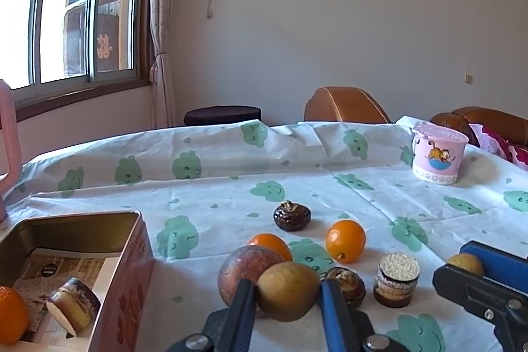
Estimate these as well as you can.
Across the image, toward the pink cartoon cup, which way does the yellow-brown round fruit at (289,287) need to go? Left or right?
Right.
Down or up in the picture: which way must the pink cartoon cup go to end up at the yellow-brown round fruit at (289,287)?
Down.
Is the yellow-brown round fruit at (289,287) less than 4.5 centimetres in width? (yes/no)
Yes.
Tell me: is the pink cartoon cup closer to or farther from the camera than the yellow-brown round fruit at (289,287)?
Farther.
